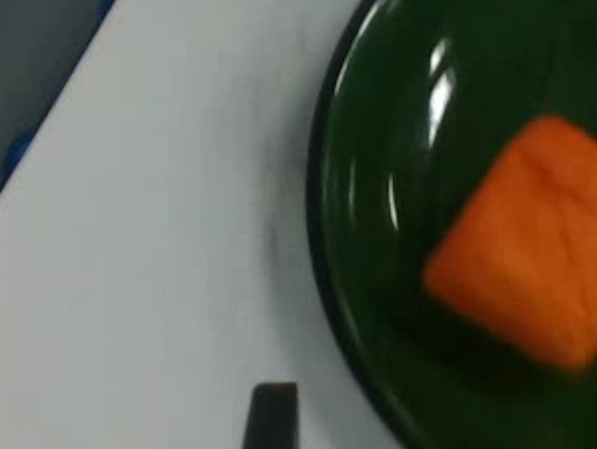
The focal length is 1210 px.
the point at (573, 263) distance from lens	308 mm
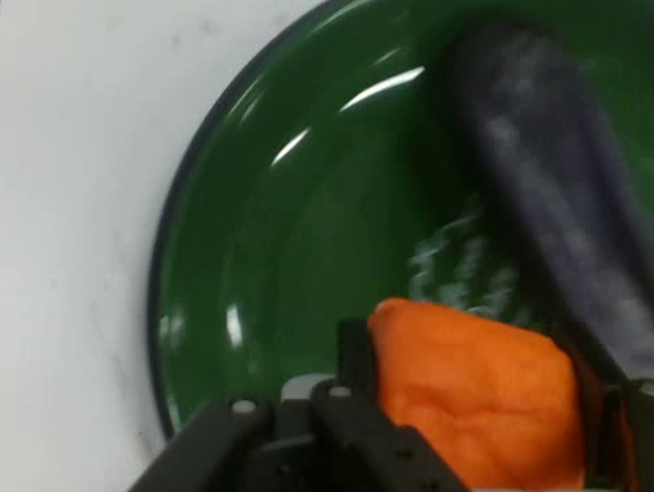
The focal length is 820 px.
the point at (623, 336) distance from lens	249 mm
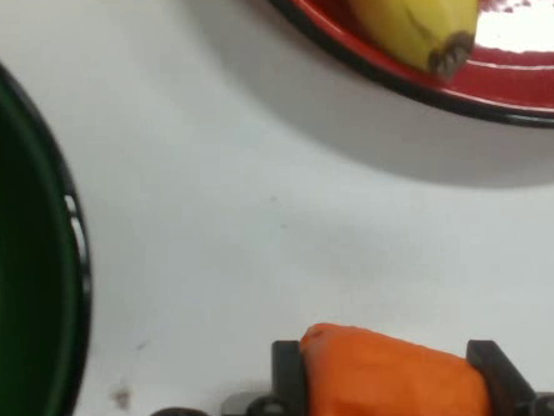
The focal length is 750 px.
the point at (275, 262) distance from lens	261 mm
